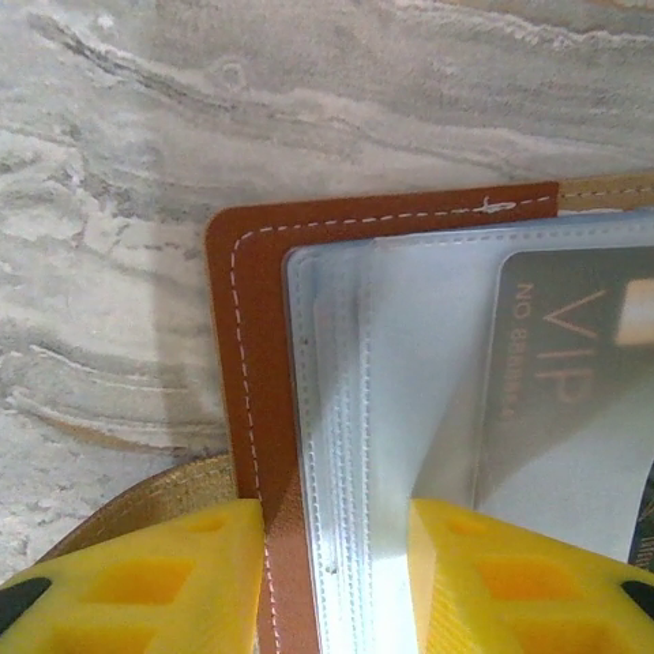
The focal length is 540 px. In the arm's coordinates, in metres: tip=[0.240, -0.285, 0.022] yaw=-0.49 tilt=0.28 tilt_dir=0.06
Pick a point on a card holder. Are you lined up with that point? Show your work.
Card holder: pixel (251, 409)
Where the gripper would land: (332, 527)
Gap right in the image ≈ -0.013 m
Gap up in the image ≈ 0.022 m
Image right, in the arm's axes = (cos(yaw), sin(yaw)) = (cos(-0.49), sin(-0.49)) = (0.882, -0.471)
Image up, in the arm's axes = (-sin(yaw), cos(yaw)) = (0.471, 0.882)
Move = gap right × image right + gap up × image up = -0.013 × (0.882, -0.471) + 0.022 × (0.471, 0.882) = (-0.001, 0.026) m
New position = tip + move = (0.240, -0.285) + (-0.001, 0.026) = (0.239, -0.259) m
Distance to move = √((-0.001)² + 0.026²) = 0.026 m
Lined up (within 0.02 m)? 0.026 ≥ 0.02, so no
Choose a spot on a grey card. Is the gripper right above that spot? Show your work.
Grey card: pixel (578, 368)
Where the gripper would land: (332, 527)
Gap right in the image ≈ 0.040 m
Gap up in the image ≈ 0.028 m
Image right, in the arm's axes = (cos(yaw), sin(yaw)) = (cos(-0.49), sin(-0.49)) = (0.882, -0.471)
Image up, in the arm's axes = (-sin(yaw), cos(yaw)) = (0.471, 0.882)
Move = gap right × image right + gap up × image up = 0.040 × (0.882, -0.471) + 0.028 × (0.471, 0.882) = (0.048, 0.006) m
New position = tip + move = (0.240, -0.285) + (0.048, 0.006) = (0.288, -0.279) m
Distance to move = √(0.048² + 0.006²) = 0.048 m
Lined up (within 0.02 m)? 0.048 ≥ 0.02, so no
